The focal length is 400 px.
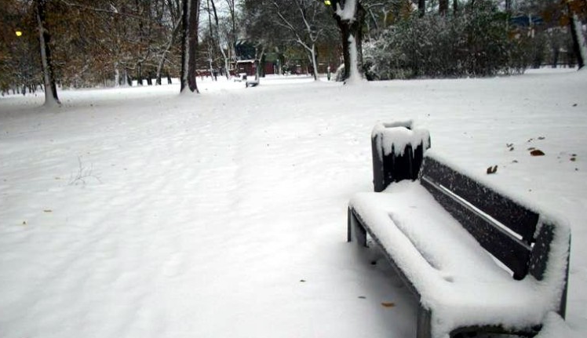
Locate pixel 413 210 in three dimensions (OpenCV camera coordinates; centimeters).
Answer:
(90, 31, 304)

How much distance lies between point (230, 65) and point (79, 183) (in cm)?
6551

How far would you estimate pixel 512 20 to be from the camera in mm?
27250

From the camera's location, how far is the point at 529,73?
25.0 meters

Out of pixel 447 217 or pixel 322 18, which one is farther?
pixel 322 18

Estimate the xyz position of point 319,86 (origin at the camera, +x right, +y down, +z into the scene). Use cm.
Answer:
(149, -466, 2281)

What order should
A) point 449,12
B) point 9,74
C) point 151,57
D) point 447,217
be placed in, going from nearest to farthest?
point 447,217
point 9,74
point 449,12
point 151,57

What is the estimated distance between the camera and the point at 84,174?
640 centimetres

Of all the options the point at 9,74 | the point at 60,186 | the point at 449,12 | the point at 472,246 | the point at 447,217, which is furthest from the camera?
the point at 449,12

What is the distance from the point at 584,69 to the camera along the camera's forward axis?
67.4 ft

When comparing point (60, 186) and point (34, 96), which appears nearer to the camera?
point (60, 186)

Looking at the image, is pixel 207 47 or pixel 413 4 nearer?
pixel 413 4

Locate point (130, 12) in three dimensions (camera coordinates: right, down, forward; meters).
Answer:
(-7.29, -7.03, 17.91)

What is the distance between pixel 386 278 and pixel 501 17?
23.6 meters

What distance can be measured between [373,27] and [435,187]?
126ft

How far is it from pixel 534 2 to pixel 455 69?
23.8m

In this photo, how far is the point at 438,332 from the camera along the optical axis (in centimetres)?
182

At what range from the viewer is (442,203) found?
304cm

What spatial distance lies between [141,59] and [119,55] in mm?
9424

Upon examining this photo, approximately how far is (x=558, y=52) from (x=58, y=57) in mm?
46802

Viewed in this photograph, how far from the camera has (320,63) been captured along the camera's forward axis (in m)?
60.1

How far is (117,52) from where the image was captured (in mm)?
16722

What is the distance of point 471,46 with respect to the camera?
21.7m
